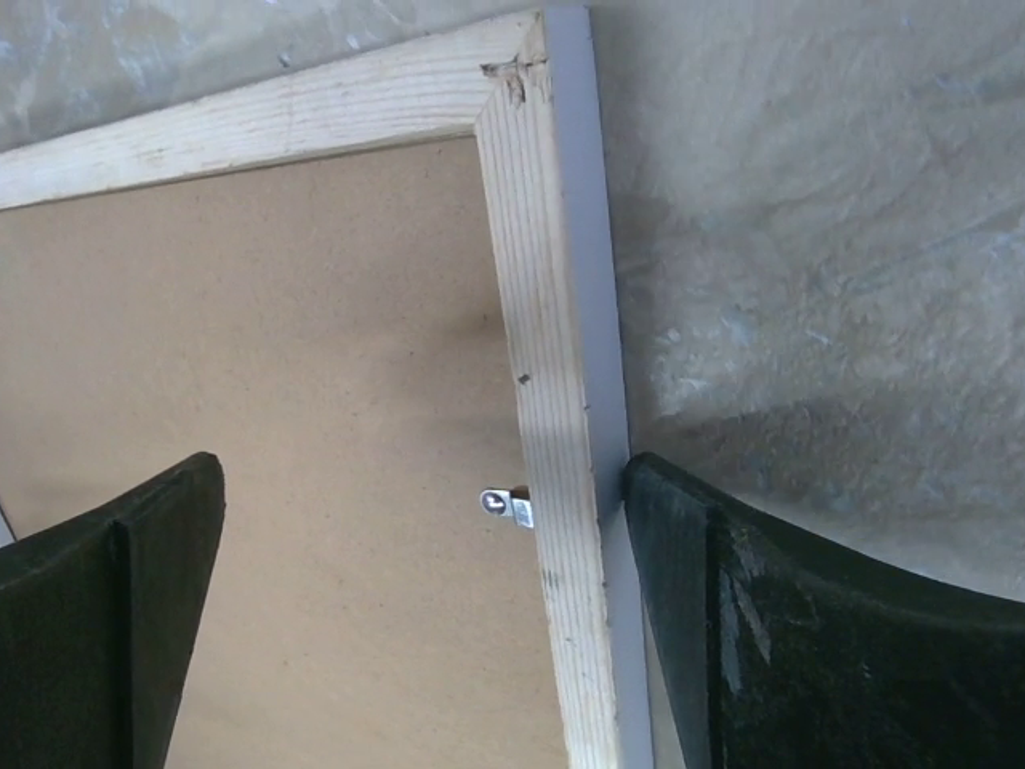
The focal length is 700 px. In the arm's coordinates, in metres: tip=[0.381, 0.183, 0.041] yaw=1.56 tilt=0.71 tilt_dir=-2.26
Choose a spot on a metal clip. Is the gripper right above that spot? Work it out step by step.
Metal clip: at (505, 503)
Going straight down, the gripper lands at: (475, 424)
Offset right in the image ≈ 0.008 m
Offset up in the image ≈ -0.019 m
Image right, in the arm's axes = (cos(yaw), sin(yaw)) = (cos(1.56), sin(1.56)) = (0.011, 1.000)
Image up, in the arm's axes = (-sin(yaw), cos(yaw)) = (-1.000, 0.011)
Move = offset right · image right + offset up · image up = 0.008 · (0.011, 1.000) + (-0.019) · (-1.000, 0.011) = (0.019, 0.008) m
Goal = tip + move = (0.381, 0.183) + (0.019, 0.008) = (0.400, 0.191) m
Distance to move = √(0.019² + 0.008²) = 0.021 m
Lined up (within 0.02 m)? 0.021 ≥ 0.02, so no
